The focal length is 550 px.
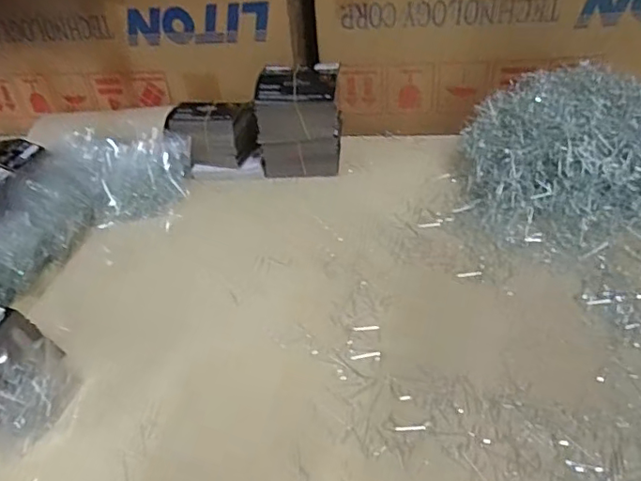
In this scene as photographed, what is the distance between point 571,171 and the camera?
1.964 feet

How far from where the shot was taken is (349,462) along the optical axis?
0.41 metres

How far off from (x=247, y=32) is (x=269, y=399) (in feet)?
1.74

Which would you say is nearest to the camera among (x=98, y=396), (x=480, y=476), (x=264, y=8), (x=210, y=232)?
(x=480, y=476)

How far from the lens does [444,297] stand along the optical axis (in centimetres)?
54.4

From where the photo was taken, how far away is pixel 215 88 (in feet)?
2.68

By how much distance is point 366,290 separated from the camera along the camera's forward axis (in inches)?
21.90

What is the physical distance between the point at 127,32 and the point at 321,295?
51.5 cm

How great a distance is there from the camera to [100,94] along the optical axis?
0.87 metres

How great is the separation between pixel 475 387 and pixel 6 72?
862mm

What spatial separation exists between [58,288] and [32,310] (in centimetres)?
3.7

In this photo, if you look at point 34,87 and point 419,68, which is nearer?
point 419,68

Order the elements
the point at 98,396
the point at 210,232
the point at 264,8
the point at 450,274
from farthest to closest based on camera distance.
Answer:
the point at 264,8 > the point at 210,232 > the point at 450,274 > the point at 98,396

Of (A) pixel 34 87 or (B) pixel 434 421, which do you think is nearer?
(B) pixel 434 421

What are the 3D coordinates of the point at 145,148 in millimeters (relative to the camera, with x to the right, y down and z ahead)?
(-236, -123, 731)

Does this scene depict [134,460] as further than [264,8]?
No

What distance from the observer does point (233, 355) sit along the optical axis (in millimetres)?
500

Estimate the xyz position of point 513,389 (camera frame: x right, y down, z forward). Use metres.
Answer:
(0.158, 0.122, 0.458)

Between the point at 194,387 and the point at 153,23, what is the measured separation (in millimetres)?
547

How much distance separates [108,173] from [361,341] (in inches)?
16.06

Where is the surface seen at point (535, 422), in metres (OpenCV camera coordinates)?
(0.166, 0.140, 0.433)

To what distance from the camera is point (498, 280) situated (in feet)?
1.83

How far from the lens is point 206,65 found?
2.624 feet
